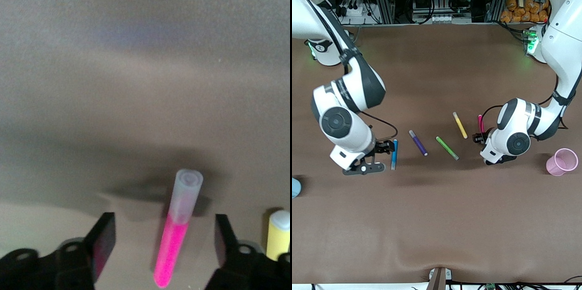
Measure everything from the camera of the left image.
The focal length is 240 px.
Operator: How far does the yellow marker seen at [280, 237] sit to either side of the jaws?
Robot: 7.9cm right
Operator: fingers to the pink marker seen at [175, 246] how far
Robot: 1.4cm
